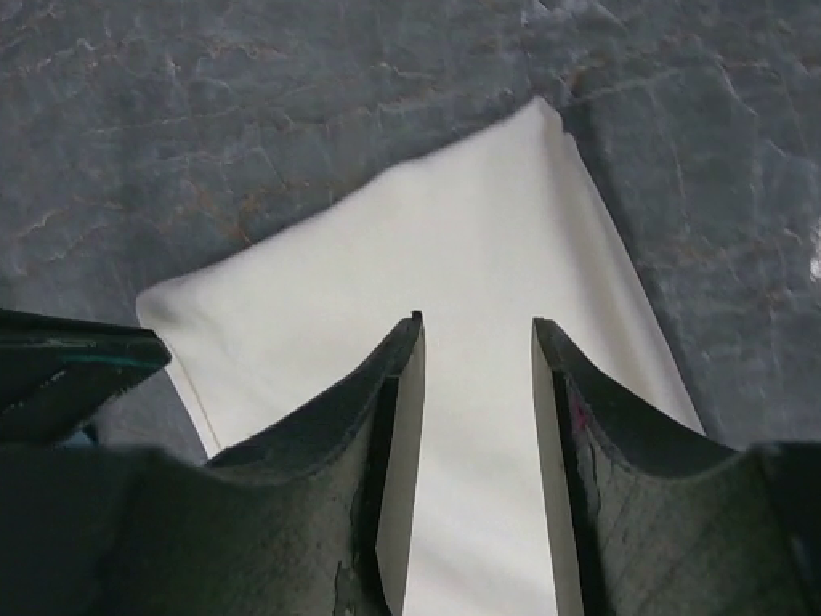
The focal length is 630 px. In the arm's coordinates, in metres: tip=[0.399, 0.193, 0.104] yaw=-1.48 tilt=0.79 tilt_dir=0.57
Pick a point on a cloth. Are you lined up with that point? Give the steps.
Cloth: pixel (486, 236)
Spot straight below the gripper: (582, 262)
Error right in the picture: about -0.036 m
Error up in the picture: about 0.007 m
Picture right, in the arm's axes = (cos(yaw), sin(yaw)) = (cos(-1.48), sin(-1.48)) = (0.091, -0.996)
Picture up, in the arm's axes = (-sin(yaw), cos(yaw)) = (0.996, 0.091)
Move = error right * picture right + error up * picture up = -0.036 * (0.091, -0.996) + 0.007 * (0.996, 0.091) = (0.004, 0.036) m
Target = tip + move = (0.399, 0.193) + (0.004, 0.036) = (0.403, 0.229) m
Distance to move = sqrt(0.004^2 + 0.036^2) = 0.036 m
Lined up (within 0.02 m)? 0.036 >= 0.02, so no
